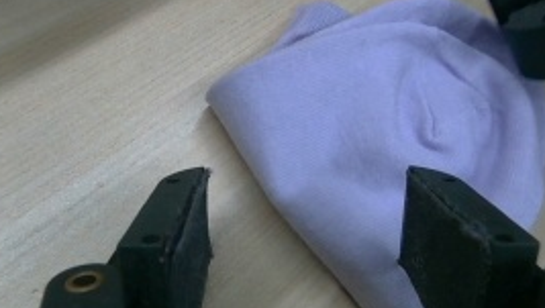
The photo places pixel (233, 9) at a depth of sixteen centimetres.
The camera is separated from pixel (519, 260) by seven centimetres.
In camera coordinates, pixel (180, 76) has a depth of fourteen centimetres.
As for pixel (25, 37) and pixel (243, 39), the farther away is pixel (243, 39).
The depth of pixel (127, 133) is thirteen centimetres.
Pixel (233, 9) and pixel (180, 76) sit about three centimetres from each other.
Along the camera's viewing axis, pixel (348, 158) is twelve centimetres out.
